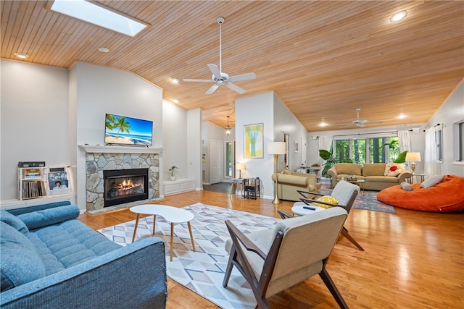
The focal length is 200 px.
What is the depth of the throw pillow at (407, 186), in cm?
493.8
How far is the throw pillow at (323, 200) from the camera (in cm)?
287.5
